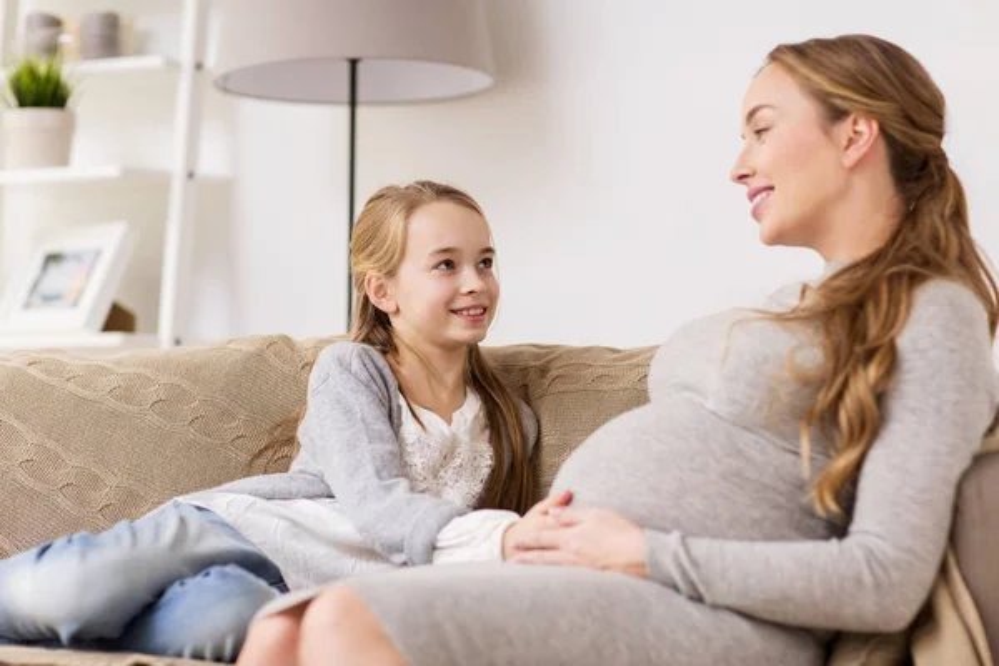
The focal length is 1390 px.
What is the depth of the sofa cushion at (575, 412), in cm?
209.0
